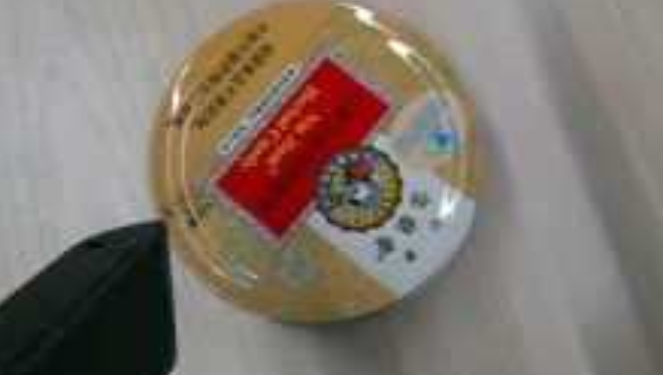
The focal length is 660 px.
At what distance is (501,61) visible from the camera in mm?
165

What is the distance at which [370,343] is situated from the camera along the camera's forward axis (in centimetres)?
15.2

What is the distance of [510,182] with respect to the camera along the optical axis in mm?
158

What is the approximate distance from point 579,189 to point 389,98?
0.179 feet

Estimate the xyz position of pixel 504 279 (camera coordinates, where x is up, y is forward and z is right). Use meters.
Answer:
(-0.022, 0.153, 0.041)

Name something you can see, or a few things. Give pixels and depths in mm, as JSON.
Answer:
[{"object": "round tin", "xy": [316, 161], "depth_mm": 139}]

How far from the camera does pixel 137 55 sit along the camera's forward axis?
17.1 cm

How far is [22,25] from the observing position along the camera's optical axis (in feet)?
0.573

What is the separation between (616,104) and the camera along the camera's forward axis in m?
0.160

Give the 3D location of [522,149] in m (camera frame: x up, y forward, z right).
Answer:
(0.009, 0.160, 0.047)

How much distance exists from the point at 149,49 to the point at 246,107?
0.144ft

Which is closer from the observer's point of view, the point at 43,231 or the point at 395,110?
the point at 395,110

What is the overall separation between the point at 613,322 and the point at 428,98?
0.227 feet

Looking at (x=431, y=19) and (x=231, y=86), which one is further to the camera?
(x=431, y=19)

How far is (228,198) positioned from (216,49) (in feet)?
0.107

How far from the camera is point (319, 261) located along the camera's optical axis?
134 millimetres

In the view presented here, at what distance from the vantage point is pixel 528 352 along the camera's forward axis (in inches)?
5.89
